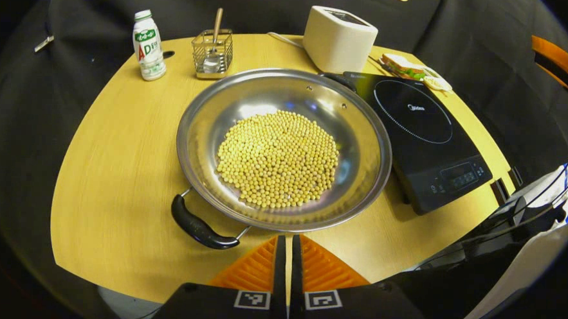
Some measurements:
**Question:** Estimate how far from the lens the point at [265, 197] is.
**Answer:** 251 millimetres

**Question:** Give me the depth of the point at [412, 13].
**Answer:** 613 millimetres

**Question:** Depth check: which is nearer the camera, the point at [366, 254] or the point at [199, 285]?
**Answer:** The point at [199, 285]

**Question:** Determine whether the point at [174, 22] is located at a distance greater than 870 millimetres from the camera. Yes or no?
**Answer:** No

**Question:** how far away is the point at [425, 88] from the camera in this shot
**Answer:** 410 millimetres

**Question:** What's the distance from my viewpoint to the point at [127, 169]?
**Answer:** 261 millimetres

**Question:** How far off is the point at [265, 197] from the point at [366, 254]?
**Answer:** 157 millimetres

